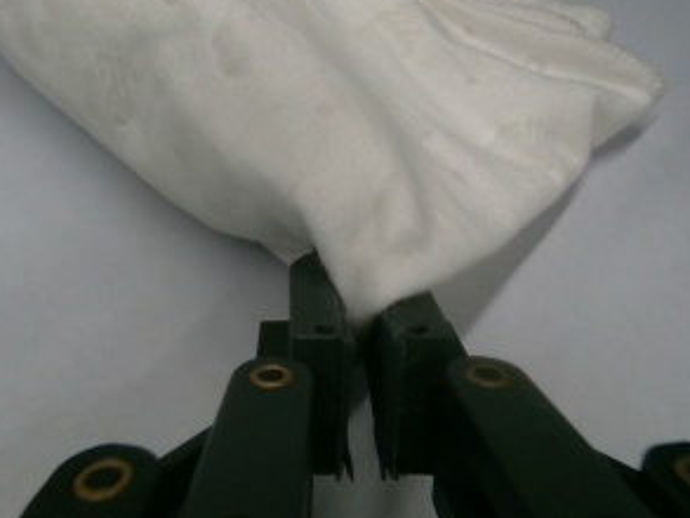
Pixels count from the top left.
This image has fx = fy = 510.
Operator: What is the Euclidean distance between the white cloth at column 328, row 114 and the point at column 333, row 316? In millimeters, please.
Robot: Approx. 34 mm
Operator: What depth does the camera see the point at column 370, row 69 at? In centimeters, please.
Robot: Approx. 10.6 cm
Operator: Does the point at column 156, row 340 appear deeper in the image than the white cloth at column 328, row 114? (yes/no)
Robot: Yes
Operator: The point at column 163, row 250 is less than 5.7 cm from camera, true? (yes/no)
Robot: No
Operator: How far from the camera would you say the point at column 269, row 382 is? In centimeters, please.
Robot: Approx. 6.6 cm
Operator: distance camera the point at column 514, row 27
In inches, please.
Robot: Approx. 5.2 in
